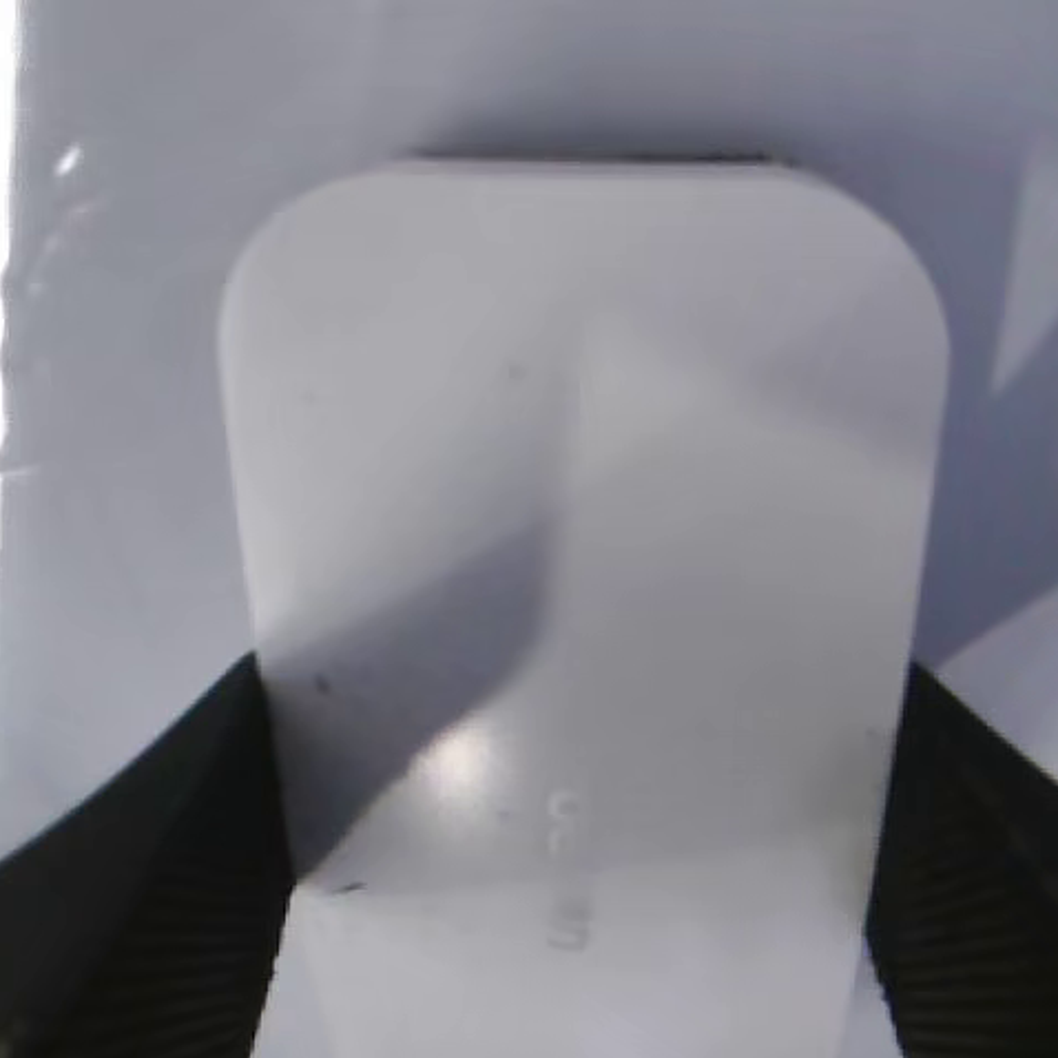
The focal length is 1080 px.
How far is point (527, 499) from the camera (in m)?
0.103
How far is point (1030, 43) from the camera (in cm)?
10.6
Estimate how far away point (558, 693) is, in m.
0.110
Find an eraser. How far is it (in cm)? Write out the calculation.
Location: (583, 507)
Endpoints: (251, 610), (915, 610)
Size in the image = 915 − 251 = 664 px
Real size ≈ 6.5 cm
Depth = focal length × real size ÷ size in the image = 1080 × 6.5 ÷ 664 = 10.6 cm
